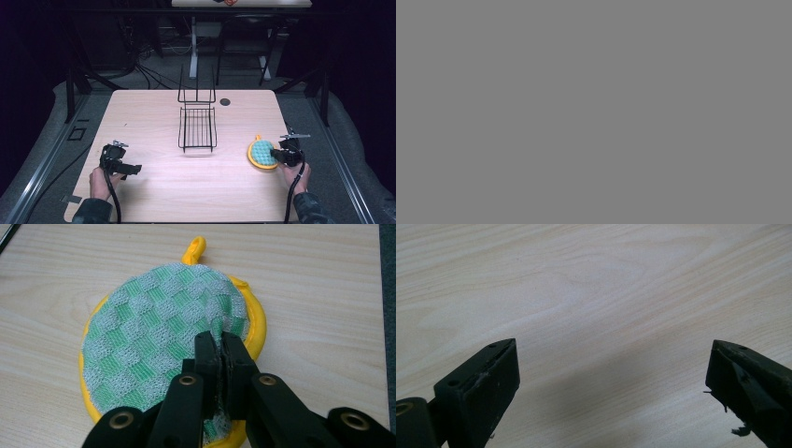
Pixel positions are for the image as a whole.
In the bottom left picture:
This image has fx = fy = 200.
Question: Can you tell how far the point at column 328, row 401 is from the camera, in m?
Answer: 0.120 m

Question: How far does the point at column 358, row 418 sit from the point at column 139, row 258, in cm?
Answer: 17.6 cm

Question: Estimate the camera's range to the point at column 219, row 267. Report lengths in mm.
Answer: 162 mm

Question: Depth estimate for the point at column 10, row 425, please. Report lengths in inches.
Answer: 5.3 in

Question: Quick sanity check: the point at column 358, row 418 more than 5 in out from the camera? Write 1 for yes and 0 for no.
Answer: 0

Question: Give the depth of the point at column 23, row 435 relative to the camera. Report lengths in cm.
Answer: 13.1 cm

